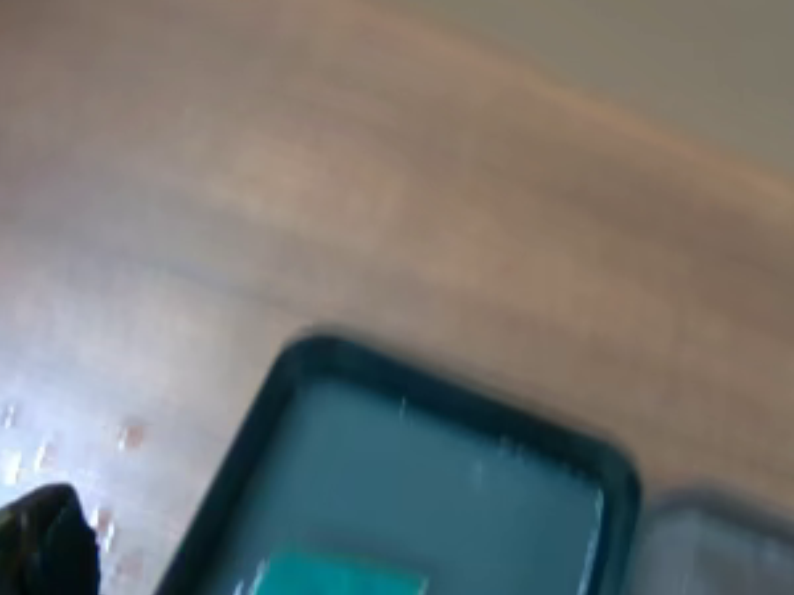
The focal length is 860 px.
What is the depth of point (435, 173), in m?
0.54
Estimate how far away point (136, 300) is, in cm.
44.5
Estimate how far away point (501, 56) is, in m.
0.62
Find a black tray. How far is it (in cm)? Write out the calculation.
Pixel: (385, 466)
Edges: (196, 516), (635, 520)
Apparent size = sqrt((635 - 196)^2 + (520 - 516)^2) = 439 px
Actual size ≈ 20.5 cm
Depth = focal length * actual size / apparent size = 860 * 20.5 / 439 = 40.2 cm
